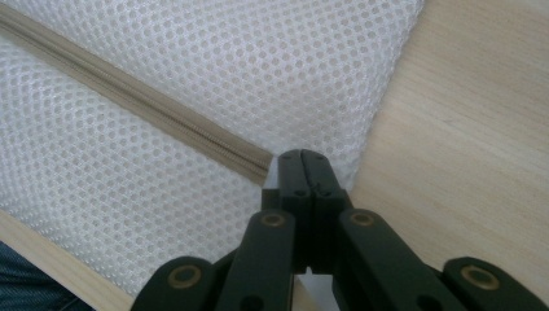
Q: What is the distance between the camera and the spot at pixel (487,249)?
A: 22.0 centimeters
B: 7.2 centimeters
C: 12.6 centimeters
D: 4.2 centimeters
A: C
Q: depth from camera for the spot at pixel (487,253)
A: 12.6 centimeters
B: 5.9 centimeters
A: A
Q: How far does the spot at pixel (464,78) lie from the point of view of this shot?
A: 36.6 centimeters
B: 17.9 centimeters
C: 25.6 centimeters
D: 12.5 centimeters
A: D
